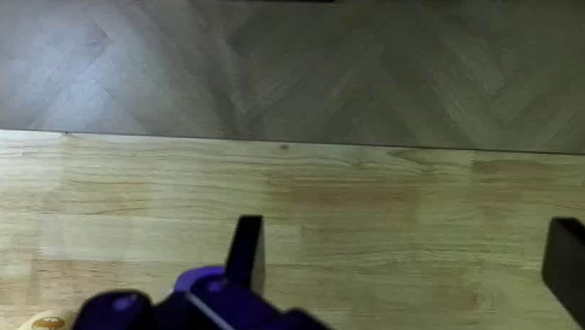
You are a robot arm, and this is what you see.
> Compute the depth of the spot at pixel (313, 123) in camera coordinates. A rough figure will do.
Around 138 cm
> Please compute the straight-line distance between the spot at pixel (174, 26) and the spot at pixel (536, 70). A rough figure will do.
Around 96 cm
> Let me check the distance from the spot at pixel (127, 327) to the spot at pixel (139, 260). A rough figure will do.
Around 51 cm
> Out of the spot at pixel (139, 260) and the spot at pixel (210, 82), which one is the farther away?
The spot at pixel (210, 82)
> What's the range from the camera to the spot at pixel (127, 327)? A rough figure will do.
Around 10 cm
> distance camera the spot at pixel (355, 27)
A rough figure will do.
Around 136 cm
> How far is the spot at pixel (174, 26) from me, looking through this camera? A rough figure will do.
Around 134 cm
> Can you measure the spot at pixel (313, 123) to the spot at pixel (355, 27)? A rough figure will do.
Around 27 cm
